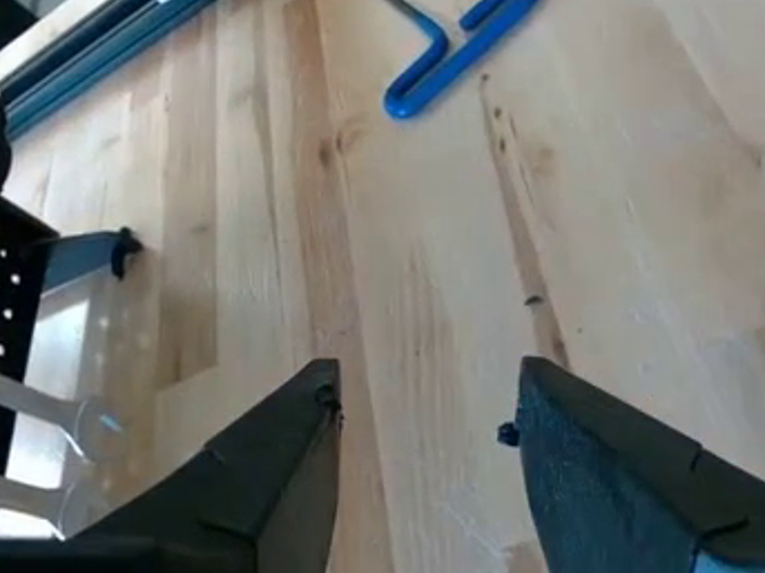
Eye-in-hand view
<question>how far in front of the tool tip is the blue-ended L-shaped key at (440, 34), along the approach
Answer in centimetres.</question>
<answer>About 32.6 centimetres.</answer>
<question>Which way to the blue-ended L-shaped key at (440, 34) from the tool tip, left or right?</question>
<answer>Right.</answer>
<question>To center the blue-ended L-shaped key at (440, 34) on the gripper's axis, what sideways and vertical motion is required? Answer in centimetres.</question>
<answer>Right 2.6 centimetres / up 4.0 centimetres.</answer>
